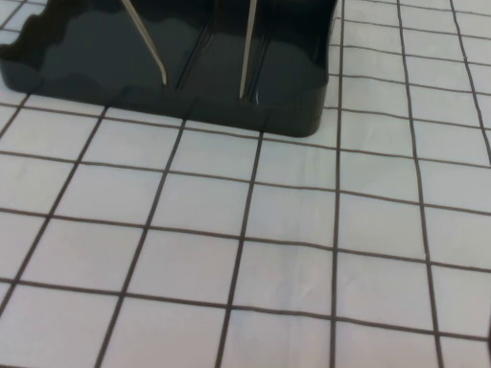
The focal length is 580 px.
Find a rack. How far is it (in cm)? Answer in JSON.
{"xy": [288, 108], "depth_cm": 35.2}
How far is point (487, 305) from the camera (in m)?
0.295
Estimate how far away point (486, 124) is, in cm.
40.1
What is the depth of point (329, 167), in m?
0.351
